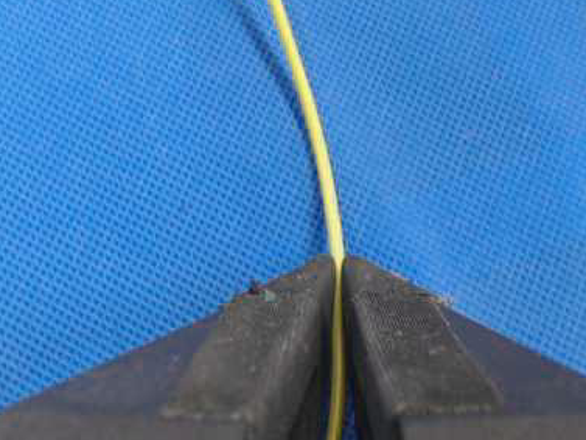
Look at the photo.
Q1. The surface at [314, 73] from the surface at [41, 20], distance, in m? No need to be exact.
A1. 0.04

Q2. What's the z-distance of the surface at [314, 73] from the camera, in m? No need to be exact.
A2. 0.15

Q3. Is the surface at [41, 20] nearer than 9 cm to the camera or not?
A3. no

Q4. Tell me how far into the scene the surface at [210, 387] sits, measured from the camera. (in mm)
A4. 87

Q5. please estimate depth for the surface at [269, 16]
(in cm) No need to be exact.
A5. 16

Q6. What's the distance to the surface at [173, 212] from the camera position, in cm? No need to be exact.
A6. 14

